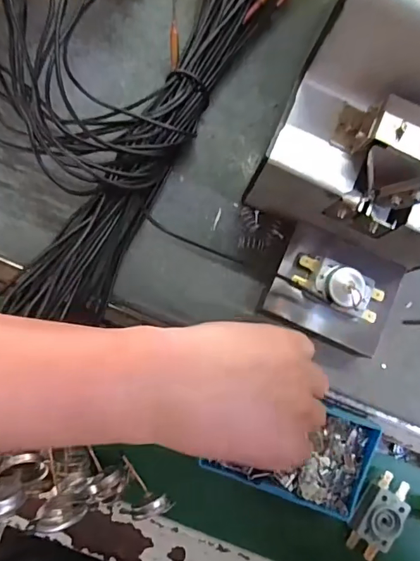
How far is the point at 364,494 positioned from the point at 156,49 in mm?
364

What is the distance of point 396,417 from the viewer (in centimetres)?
32.3

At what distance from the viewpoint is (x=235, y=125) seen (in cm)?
33.1

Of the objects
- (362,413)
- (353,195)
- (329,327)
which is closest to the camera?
(353,195)

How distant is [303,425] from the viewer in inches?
9.69

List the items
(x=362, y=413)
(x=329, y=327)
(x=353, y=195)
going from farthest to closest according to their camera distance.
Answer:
1. (x=362, y=413)
2. (x=329, y=327)
3. (x=353, y=195)

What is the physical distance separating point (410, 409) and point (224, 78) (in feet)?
0.922

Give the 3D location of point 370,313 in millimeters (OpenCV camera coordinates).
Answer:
(106, 22, 293)

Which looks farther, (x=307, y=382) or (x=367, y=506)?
(x=367, y=506)

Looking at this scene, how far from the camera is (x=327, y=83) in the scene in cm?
24.7

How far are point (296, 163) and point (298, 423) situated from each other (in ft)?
0.465

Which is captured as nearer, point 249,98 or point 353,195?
point 353,195

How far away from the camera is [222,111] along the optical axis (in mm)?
333

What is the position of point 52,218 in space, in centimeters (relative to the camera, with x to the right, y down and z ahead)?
(-10.9, -4.3, 30.7)

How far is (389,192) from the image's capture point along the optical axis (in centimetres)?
24.2

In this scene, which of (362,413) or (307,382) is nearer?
(307,382)

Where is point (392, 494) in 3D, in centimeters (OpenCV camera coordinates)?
(13.3, 15.6, 32.4)

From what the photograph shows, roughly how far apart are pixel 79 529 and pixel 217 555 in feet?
0.328

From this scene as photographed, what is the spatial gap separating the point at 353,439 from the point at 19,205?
288 millimetres

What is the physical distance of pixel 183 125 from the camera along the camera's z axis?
0.309 m

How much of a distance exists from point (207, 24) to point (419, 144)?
0.173 m

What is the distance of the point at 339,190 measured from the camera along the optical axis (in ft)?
0.804

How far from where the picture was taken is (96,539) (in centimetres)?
31.1
